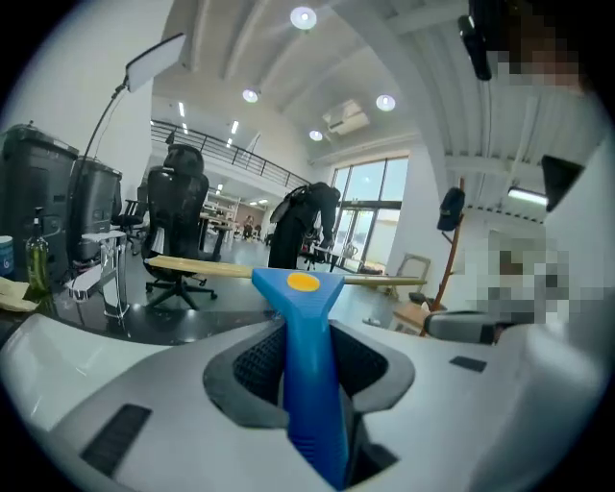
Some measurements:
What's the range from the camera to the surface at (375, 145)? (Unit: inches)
172.2 in
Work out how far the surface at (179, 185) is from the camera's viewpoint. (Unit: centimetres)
63.8 cm
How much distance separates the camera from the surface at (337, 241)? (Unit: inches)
235.9 in
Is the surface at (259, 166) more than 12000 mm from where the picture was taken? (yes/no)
no
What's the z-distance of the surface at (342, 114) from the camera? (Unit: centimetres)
368.2 cm
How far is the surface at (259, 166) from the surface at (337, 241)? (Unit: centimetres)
476.6 cm
